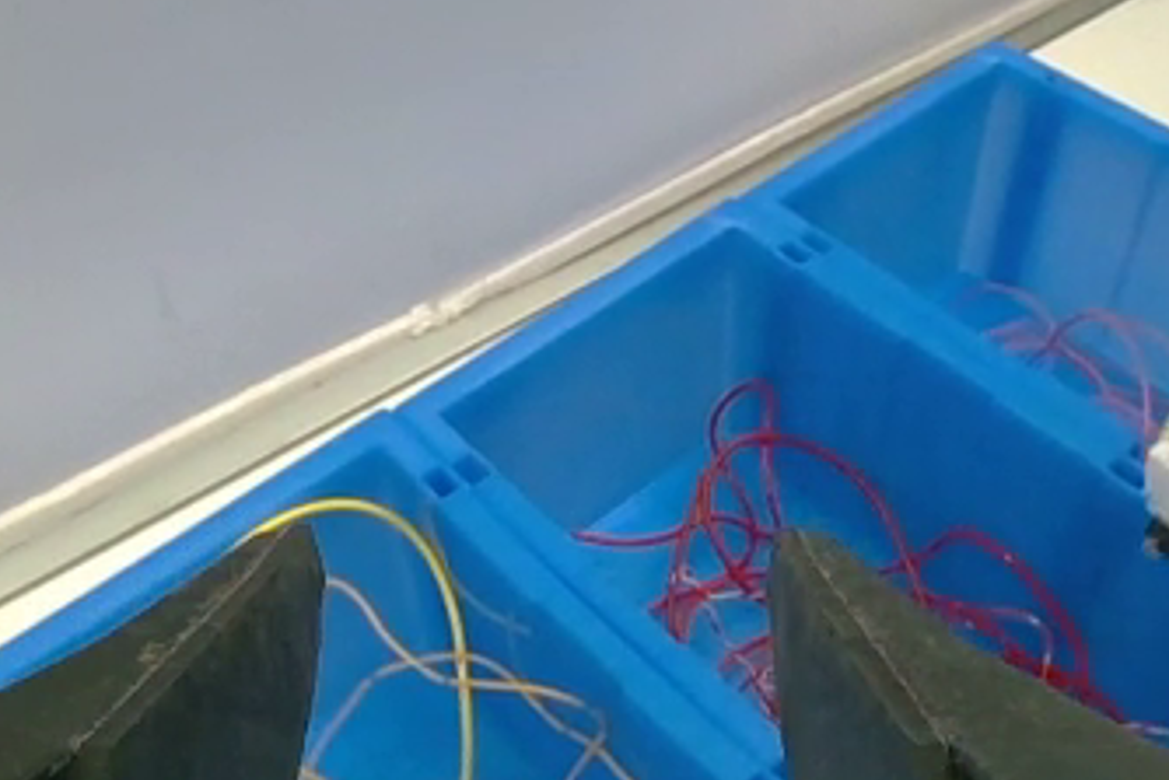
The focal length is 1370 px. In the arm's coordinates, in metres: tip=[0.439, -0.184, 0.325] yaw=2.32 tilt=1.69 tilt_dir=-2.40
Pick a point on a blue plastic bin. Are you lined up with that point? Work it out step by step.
Blue plastic bin: pixel (572, 428)
Spot straight below the gripper: below the picture
Gap right in the picture ≈ -0.011 m
Gap up in the picture ≈ 0.245 m
Picture right, in the arm's axes = (cos(yaw), sin(yaw)) = (cos(2.32), sin(2.32)) = (-0.681, 0.732)
Picture up, in the arm's axes = (-sin(yaw), cos(yaw)) = (-0.732, -0.681)
Move = gap right × picture right + gap up × picture up = -0.011 × (-0.681, 0.732) + 0.245 × (-0.732, -0.681) = (-0.172, -0.175) m
Target = tip + move = (0.439, -0.184) + (-0.172, -0.175) = (0.267, -0.359) m
Distance to move = √((-0.172)² + (-0.175)²) = 0.245 m
Lined up (within 0.02 m)? 0.245 ≥ 0.02, so no
